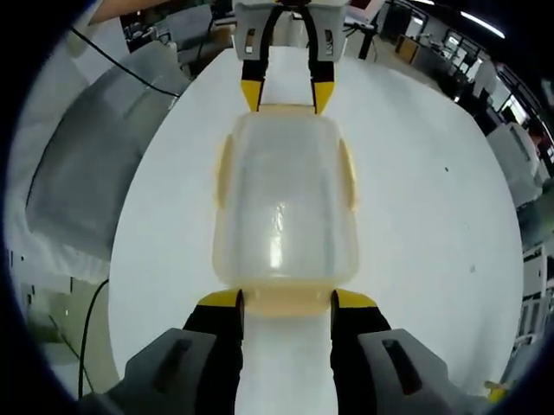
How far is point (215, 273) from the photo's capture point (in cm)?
18.4

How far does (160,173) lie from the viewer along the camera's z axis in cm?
23.0

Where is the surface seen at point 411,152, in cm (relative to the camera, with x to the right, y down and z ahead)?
(23.8, -10.8, 27.1)

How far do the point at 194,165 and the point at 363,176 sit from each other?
0.24 metres

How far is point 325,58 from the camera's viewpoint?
12.5 centimetres

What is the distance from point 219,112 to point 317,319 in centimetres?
34.8

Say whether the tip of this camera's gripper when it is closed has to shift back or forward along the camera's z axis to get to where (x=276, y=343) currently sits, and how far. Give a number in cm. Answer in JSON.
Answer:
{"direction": "forward", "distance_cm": 3.0}

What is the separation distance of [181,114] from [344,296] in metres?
0.39

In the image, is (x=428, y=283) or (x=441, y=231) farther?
(x=441, y=231)

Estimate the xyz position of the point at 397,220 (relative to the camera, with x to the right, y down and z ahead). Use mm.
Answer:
(156, 14, 218)

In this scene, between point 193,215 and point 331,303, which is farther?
point 193,215

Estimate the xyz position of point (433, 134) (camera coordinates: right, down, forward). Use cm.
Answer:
(36.4, -18.5, 30.9)

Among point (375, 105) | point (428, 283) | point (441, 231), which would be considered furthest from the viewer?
point (375, 105)

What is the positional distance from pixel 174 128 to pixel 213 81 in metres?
0.17

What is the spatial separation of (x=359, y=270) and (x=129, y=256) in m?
0.30

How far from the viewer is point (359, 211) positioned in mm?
220

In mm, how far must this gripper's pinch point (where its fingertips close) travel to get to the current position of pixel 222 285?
98

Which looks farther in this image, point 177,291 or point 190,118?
point 190,118

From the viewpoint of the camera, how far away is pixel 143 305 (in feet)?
0.52

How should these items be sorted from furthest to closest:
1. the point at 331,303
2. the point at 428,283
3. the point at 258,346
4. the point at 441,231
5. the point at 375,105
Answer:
1. the point at 375,105
2. the point at 441,231
3. the point at 428,283
4. the point at 258,346
5. the point at 331,303

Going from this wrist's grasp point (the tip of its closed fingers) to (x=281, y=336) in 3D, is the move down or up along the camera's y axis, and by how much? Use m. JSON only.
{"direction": "down", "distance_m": 0.079}

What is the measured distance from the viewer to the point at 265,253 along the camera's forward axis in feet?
0.45

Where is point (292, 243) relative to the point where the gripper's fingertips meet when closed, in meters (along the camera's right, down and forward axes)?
(-0.005, -0.030, 0.012)

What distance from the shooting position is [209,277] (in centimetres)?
18.2

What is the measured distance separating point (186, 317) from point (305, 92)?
419mm

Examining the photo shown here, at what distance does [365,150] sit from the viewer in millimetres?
260

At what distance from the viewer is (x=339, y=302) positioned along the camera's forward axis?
0.292 ft
